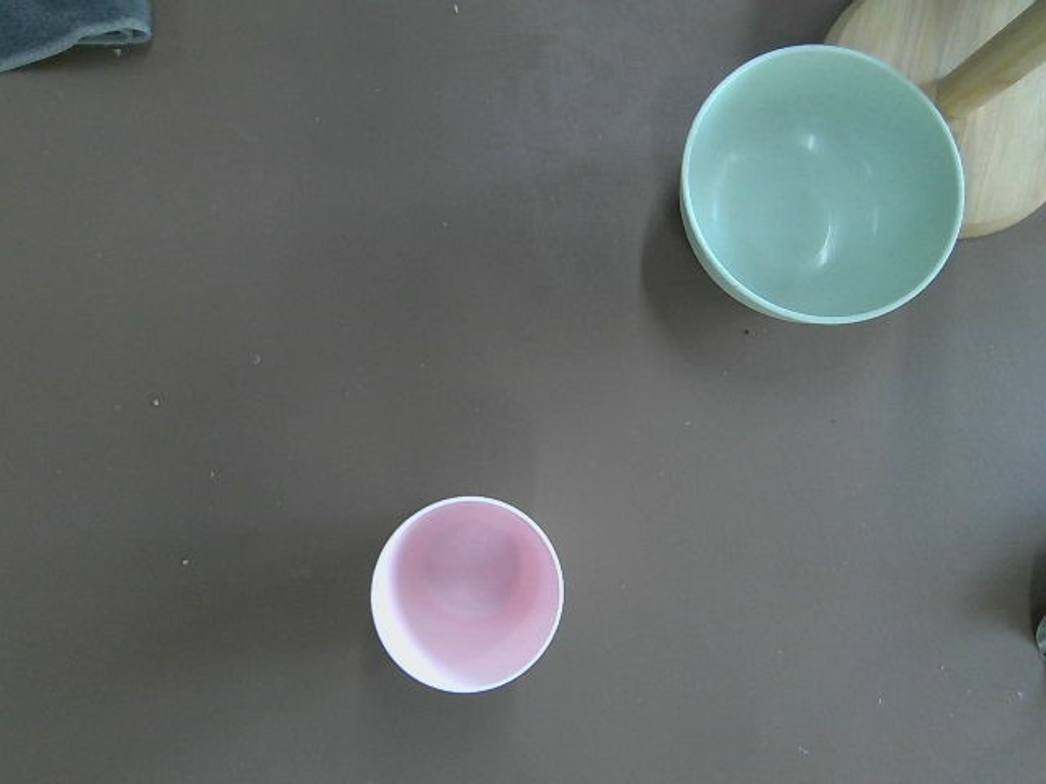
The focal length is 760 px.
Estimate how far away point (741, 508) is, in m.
0.39
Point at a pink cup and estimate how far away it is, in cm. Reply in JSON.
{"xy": [466, 587], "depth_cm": 37.9}
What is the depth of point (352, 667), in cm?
37.5
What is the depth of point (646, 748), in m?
0.38
